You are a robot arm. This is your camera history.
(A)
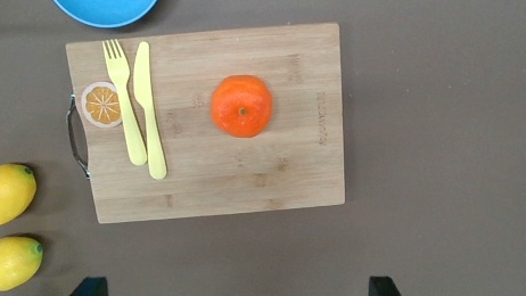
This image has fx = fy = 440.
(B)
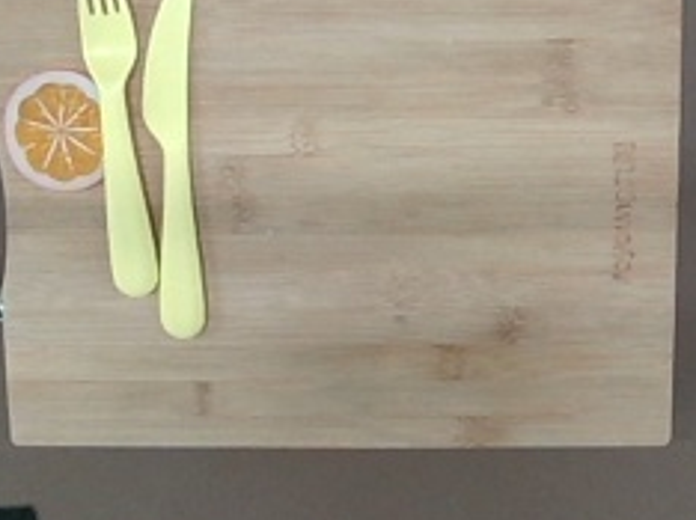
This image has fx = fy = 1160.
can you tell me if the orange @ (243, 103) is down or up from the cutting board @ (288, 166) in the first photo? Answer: up
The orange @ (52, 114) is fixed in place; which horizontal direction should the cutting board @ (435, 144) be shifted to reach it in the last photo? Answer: left
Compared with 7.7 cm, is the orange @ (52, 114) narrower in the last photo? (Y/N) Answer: Y.
